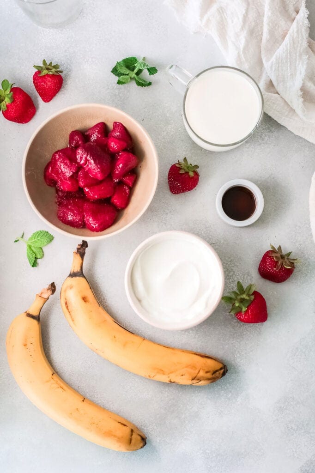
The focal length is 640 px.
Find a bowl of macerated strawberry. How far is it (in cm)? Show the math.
Location: (90, 171)
Edge pixels: (26, 195), (154, 146)
Size in pixels = √((154 − 26)² + (195 − 146)²) = 137 px
True size ≈ 13.6 cm
Depth = focal length × true size ÷ size in pixels = 640 × 13.6 ÷ 137 = 63.5 cm
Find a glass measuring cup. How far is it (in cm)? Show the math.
Location: (230, 112)
Edge pixels: (166, 72), (257, 126)
Size in pixels = √((257 − 166)² + (126 − 72)²) = 106 px
True size ≈ 10.5 cm
Depth = focal length × true size ÷ size in pixels = 640 × 10.5 ÷ 106 = 63.4 cm
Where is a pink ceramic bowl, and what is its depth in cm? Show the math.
Location: (60, 139)
Edge pixels: (24, 157), (157, 175)
Size in pixels = √((157 − 24)² + (175 − 157)²) = 134 px
True size ≈ 13.4 cm
Depth = focal length × true size ÷ size in pixels = 640 × 13.4 ÷ 134 = 64.0 cm
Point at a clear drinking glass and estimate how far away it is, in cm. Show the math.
Location: (184, 88)
Edge pixels: (171, 64), (247, 138)
Size in pixels = √((247 − 171)² + (138 − 64)²) = 106 px
True size ≈ 10.8 cm
Depth = focal length × true size ÷ size in pixels = 640 × 10.8 ÷ 106 = 65.2 cm
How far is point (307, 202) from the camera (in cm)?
68.6
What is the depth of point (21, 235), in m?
0.69
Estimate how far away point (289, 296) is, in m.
0.68
